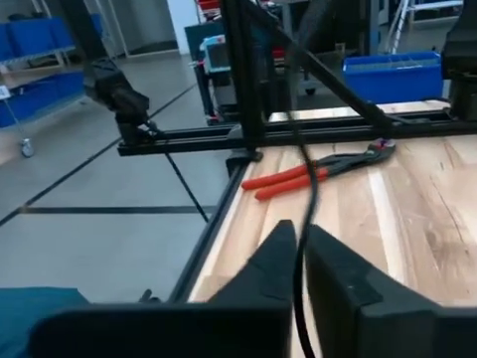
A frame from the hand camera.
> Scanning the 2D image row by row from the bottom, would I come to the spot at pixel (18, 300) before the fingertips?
Yes.
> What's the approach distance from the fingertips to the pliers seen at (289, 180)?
33.4 cm ahead.
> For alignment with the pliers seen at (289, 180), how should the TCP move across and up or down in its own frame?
It's 1.7 cm right and 10.5 cm down.
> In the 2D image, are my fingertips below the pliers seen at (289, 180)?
Yes.
